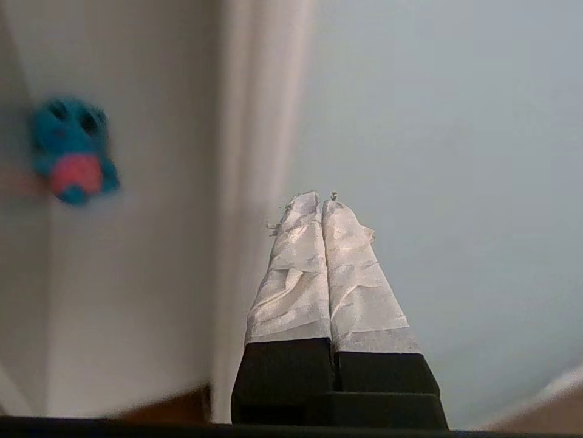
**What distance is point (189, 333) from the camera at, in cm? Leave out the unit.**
53.2

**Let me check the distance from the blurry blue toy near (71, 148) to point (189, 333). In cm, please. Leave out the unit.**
29.7

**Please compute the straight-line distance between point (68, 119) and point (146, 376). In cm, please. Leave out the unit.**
35.2

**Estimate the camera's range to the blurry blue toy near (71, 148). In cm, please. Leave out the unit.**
52.4

